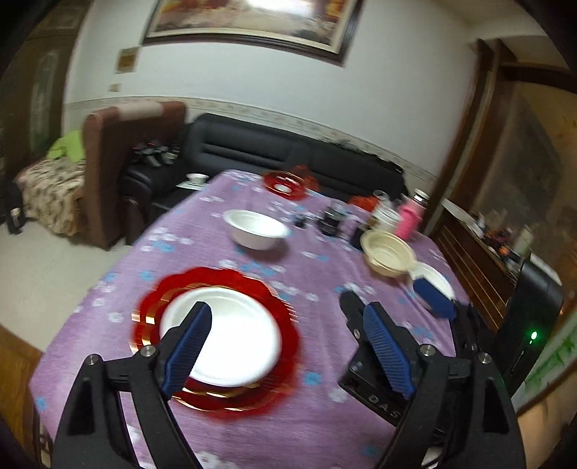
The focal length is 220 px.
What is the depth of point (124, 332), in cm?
21.3
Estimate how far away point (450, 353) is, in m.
0.341
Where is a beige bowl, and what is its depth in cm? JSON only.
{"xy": [389, 256], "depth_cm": 55.9}
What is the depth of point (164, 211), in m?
1.125
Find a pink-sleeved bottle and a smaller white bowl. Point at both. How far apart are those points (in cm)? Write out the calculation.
Pink-sleeved bottle: pixel (411, 210), depth: about 67.7 cm
Smaller white bowl: pixel (255, 236), depth: about 39.7 cm
Offset across the image: about 49.6 cm
Depth offset = 67.7 - 39.7 = 28.0 cm
Total distance = sqrt(offset across the image^2 + depth offset^2) = sqrt(49.6^2 + 28.0^2) = 57.0 cm
